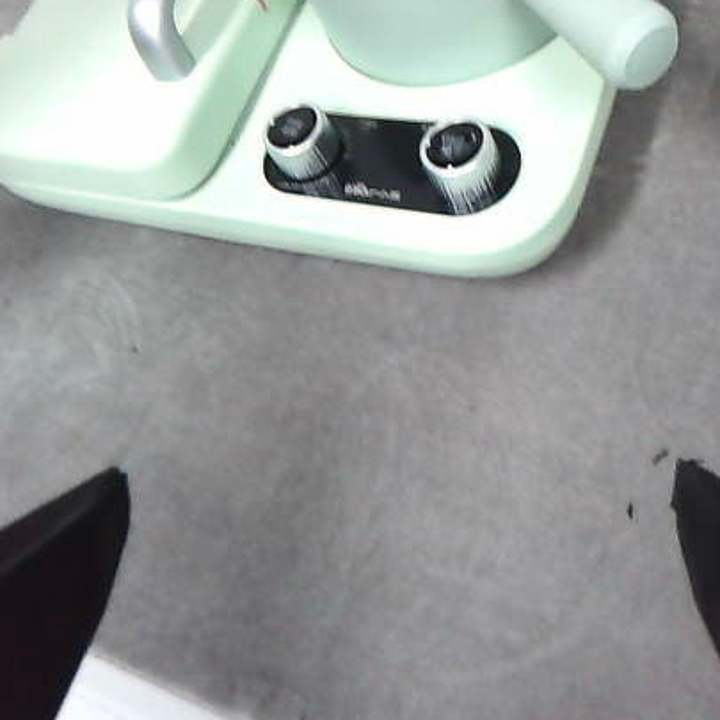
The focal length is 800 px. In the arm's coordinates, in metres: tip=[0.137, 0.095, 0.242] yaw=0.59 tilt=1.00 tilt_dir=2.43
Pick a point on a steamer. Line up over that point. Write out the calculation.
Steamer: pixel (438, 0)
Spot straight below the gripper: (624, 687)
Error right in the picture ≈ -0.024 m
Error up in the picture ≈ 0.255 m
Picture right, in the arm's axes = (cos(yaw), sin(yaw)) = (cos(0.59), sin(0.59)) = (0.831, 0.556)
Picture up, in the arm's axes = (-sin(yaw), cos(yaw)) = (-0.556, 0.831)
Move = error right * picture right + error up * picture up = -0.024 * (0.831, 0.556) + 0.255 * (-0.556, 0.831) = (-0.162, 0.199) m
Target = tip + move = (0.137, 0.095) + (-0.162, 0.199) = (-0.025, 0.294) m
Length of the move = sqrt((-0.162)^2 + 0.199^2) = 0.257 m
Already lined up (within 0.02 m)? 0.257 >= 0.02, so no
